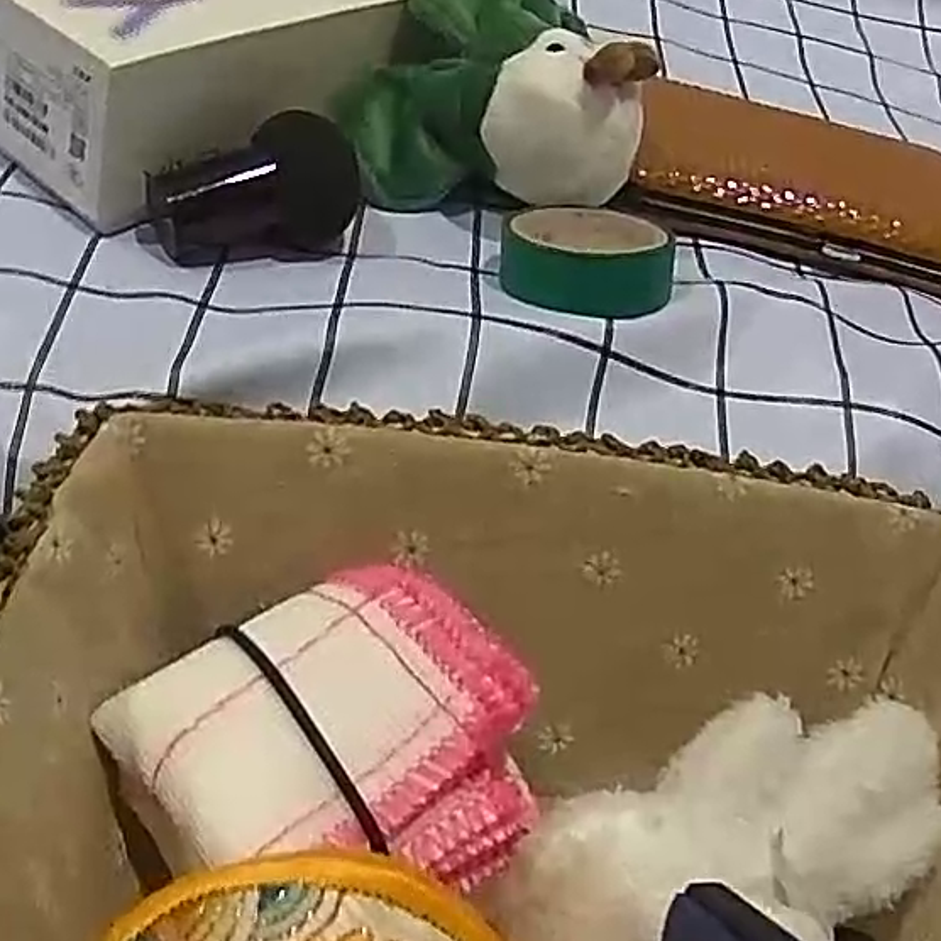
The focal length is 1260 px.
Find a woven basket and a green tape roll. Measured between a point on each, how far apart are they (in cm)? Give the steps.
Woven basket: pixel (486, 479), depth: about 28.9 cm
Green tape roll: pixel (586, 259), depth: about 31.1 cm
Difference in the image plane: about 6.7 cm
Depth difference = 31.1 - 28.9 = 2.2 cm
Straight-line distance = sqrt(difference in the image plane^2 + depth difference^2) = sqrt(6.7^2 + 2.2^2) = 7.1 cm
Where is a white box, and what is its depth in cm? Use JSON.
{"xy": [183, 21], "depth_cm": 31.3}
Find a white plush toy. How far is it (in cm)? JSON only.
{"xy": [742, 836], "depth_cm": 24.0}
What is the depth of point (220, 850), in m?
0.24
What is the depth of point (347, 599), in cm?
27.1
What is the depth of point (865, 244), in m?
0.36
